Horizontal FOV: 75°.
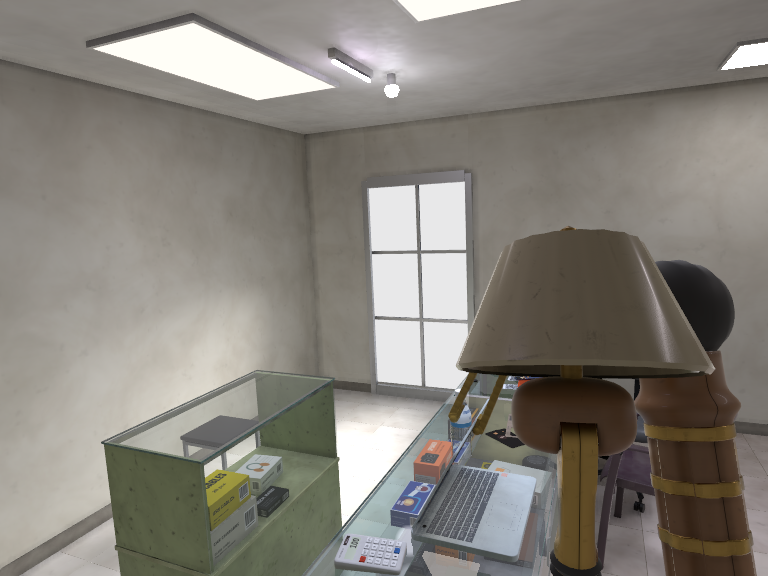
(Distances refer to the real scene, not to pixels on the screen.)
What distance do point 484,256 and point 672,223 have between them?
146.1 cm

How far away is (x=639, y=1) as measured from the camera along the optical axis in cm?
211.2

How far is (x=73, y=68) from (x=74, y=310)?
1309 millimetres

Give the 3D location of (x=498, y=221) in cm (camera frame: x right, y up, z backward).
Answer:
(99.1, 57.6, -434.3)

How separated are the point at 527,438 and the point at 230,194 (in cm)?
390.7

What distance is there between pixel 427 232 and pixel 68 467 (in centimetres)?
324.3

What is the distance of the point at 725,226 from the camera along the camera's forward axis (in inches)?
145.39

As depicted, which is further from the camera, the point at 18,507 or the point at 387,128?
the point at 387,128

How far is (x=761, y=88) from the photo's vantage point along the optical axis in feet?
11.464

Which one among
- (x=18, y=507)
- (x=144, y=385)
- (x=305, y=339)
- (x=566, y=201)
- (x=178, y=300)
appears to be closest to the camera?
(x=18, y=507)

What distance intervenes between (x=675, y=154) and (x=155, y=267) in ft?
12.552

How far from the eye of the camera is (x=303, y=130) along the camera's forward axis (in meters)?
4.763

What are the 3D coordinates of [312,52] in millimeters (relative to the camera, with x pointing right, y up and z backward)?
(-367, 1208, -2574)

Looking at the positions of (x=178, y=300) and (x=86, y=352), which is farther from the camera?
(x=178, y=300)

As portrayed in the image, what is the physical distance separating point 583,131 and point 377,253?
81.97 inches

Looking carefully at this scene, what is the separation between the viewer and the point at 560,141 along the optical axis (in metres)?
4.055

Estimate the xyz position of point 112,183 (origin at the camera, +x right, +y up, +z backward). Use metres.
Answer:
(-1.649, 0.635, -3.047)

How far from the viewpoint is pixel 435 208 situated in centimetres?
461.2

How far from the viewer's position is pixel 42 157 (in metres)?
2.666

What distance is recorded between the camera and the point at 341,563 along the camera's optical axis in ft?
3.519

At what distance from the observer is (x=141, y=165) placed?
3.236 m

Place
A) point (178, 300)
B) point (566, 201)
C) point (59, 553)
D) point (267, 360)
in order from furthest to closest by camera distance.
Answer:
point (267, 360) > point (566, 201) > point (178, 300) > point (59, 553)

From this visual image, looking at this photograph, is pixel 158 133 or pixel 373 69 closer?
pixel 373 69
